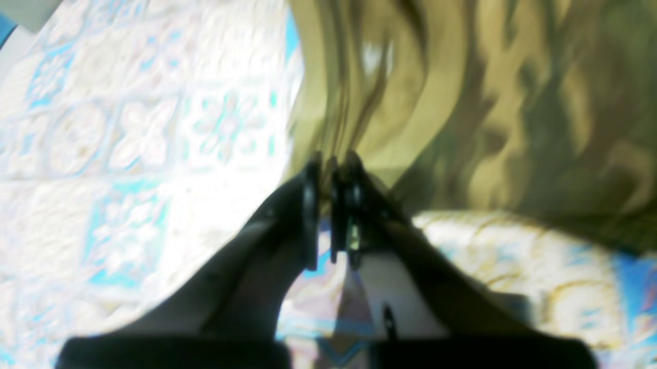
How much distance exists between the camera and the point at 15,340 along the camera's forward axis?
23.7 cm

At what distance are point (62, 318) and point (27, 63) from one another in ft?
1.145

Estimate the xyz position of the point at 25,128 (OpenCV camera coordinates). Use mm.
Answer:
(-358, -69, 316)

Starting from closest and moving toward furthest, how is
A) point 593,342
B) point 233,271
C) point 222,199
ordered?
point 233,271 → point 593,342 → point 222,199

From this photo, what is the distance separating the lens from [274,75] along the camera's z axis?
225 millimetres

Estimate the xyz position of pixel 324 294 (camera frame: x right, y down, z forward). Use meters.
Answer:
(-0.006, 0.064, 0.167)

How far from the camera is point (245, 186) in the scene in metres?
0.205

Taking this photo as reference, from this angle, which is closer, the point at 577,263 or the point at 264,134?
the point at 577,263

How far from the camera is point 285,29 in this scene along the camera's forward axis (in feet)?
0.767

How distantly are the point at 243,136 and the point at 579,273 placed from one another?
222 mm

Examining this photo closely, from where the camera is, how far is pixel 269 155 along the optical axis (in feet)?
0.678

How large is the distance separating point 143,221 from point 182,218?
41 mm

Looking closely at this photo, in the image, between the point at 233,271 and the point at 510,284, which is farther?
the point at 510,284

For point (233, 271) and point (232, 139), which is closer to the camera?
point (233, 271)

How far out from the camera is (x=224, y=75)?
0.790 ft

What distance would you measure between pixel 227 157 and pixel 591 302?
0.769 feet

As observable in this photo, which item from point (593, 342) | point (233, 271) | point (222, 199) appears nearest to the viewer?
point (233, 271)

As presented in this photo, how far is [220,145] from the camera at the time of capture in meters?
0.223

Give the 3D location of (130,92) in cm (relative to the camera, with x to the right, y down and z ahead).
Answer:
(-20.2, -9.4, 27.4)

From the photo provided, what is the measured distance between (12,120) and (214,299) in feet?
1.555

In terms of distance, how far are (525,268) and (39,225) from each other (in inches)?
15.75

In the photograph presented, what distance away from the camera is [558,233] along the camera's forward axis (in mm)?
130

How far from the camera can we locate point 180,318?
0.051 metres
